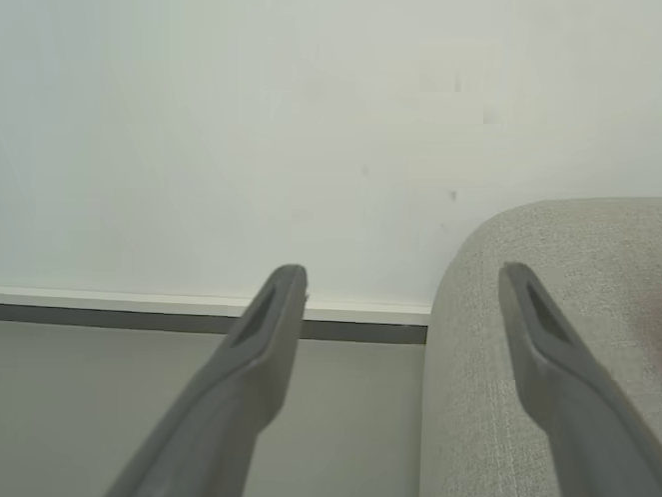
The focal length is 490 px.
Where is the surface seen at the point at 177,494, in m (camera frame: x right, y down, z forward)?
(-0.019, 0.031, 0.064)

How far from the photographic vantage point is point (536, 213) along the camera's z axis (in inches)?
14.47

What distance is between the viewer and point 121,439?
649mm

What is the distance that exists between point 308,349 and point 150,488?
0.68 meters

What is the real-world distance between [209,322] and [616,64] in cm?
63.5

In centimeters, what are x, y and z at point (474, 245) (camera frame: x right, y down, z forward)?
(11.6, -0.3, 38.6)

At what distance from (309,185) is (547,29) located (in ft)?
1.00

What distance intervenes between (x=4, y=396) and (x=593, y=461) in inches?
33.23

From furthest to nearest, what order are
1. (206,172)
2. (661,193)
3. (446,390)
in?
(206,172) > (661,193) > (446,390)

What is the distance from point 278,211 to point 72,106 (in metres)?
0.25

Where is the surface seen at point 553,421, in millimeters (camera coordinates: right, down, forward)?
(36, 28, 74)

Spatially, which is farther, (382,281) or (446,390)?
(382,281)

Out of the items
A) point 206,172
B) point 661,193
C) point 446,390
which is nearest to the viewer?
point 446,390

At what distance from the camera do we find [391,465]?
561mm

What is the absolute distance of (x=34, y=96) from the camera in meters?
0.61

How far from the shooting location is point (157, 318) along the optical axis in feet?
2.63

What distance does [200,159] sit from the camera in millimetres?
609

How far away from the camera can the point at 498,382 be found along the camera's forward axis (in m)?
0.26

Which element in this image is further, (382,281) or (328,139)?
(382,281)

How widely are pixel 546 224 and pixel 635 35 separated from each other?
0.720 ft

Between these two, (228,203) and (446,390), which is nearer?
(446,390)

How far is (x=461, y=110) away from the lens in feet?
1.61

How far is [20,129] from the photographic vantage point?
2.113 ft
